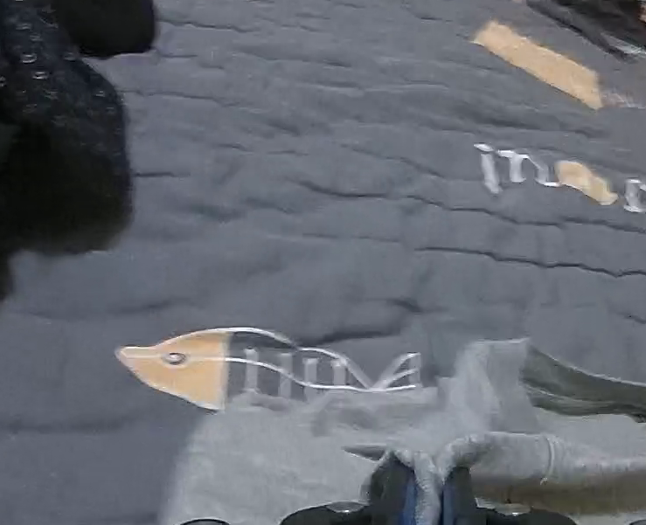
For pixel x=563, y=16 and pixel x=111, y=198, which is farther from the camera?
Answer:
pixel x=563, y=16
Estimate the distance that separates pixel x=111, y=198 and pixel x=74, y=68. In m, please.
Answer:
0.071
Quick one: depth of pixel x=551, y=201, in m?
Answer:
0.500
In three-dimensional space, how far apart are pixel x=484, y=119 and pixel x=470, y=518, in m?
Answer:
0.545
